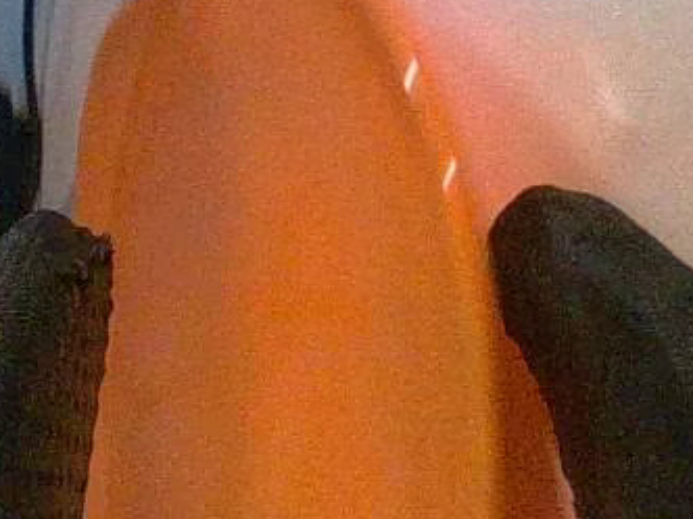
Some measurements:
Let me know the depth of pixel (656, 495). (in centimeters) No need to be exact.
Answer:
around 8 cm
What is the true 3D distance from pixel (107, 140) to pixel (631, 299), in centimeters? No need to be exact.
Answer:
around 20 cm
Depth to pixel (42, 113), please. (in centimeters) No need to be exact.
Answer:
around 42 cm
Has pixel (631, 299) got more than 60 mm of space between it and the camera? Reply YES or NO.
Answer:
YES
